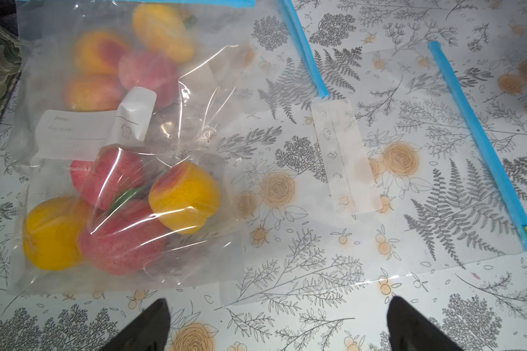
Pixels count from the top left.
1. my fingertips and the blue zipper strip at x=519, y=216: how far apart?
0.290 meters
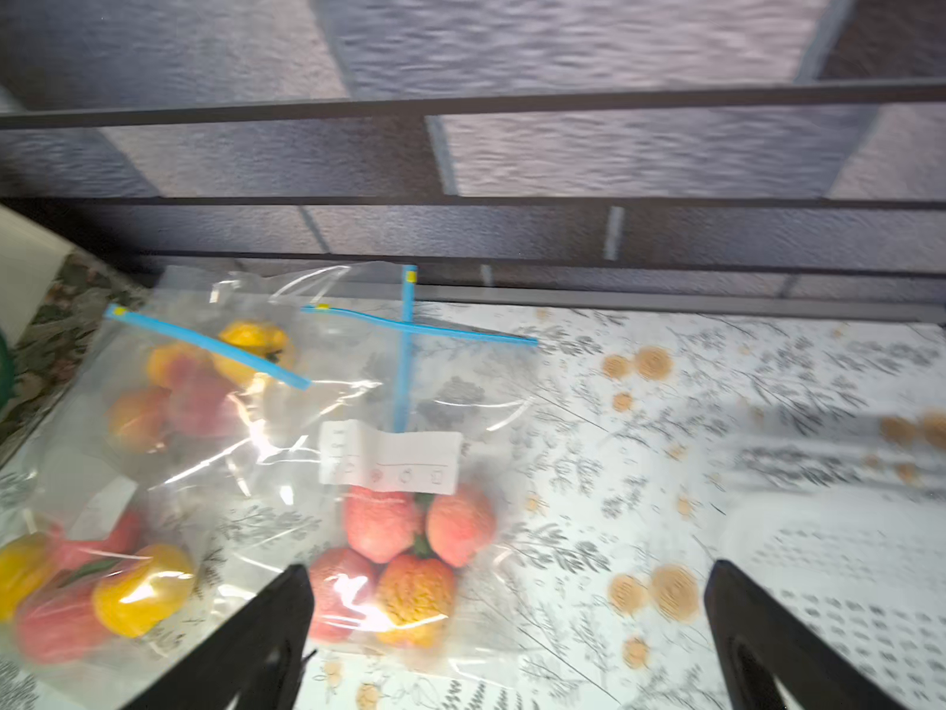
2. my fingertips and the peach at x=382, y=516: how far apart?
0.282 meters
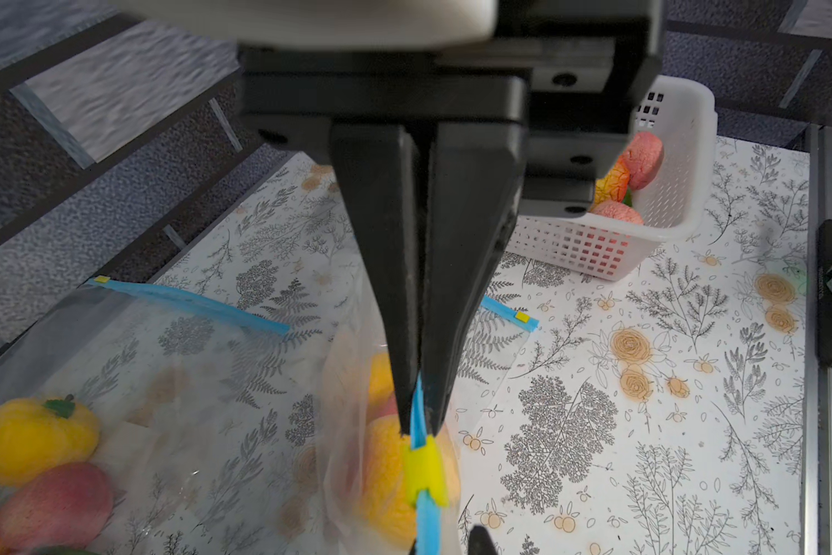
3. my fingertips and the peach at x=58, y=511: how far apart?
0.355 meters
